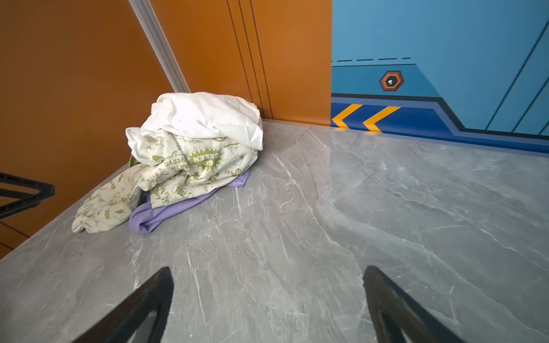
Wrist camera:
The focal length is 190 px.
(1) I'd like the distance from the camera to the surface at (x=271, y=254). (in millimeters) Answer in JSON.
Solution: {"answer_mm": 327}
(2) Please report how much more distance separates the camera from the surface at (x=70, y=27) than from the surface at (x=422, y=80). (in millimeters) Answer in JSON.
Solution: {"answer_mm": 111}
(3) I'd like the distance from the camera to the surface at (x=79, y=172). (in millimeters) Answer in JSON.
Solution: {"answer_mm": 592}
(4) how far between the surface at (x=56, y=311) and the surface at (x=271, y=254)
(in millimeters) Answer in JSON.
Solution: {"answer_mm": 386}
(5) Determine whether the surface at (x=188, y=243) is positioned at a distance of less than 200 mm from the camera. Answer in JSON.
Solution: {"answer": false}
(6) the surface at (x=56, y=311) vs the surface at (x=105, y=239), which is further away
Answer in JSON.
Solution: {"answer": "surface at (x=105, y=239)"}
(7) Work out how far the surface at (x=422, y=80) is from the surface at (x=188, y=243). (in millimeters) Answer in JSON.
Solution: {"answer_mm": 571}
